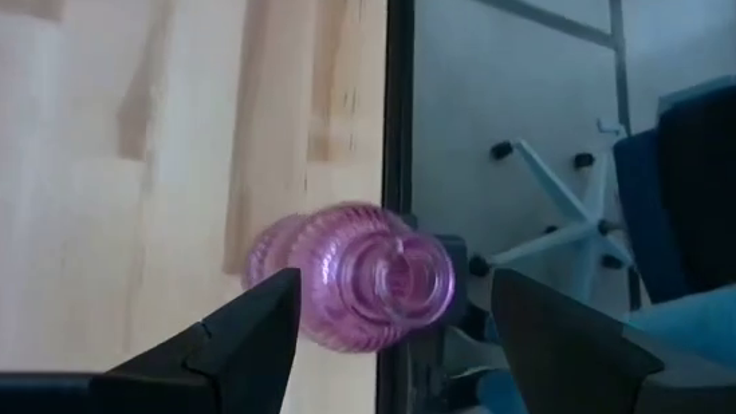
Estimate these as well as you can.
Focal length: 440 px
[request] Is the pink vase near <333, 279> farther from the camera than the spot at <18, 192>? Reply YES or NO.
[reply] NO
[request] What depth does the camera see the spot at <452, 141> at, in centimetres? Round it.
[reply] 135
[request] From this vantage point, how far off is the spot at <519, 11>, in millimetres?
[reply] 1592
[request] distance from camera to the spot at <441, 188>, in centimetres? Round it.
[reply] 131
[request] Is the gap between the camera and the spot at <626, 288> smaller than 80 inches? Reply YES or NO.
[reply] YES
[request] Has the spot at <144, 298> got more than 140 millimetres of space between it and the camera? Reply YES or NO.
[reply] YES
